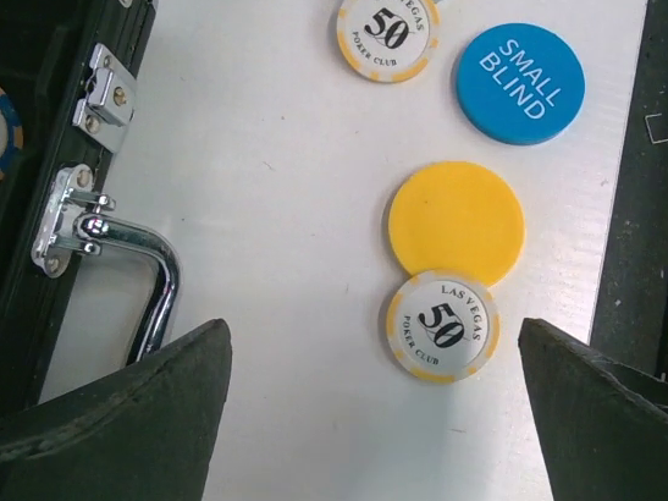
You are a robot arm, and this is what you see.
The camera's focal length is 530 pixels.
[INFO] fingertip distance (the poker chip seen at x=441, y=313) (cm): 4.2
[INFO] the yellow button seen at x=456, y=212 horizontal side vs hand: right
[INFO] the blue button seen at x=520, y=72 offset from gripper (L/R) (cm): 5.6 right
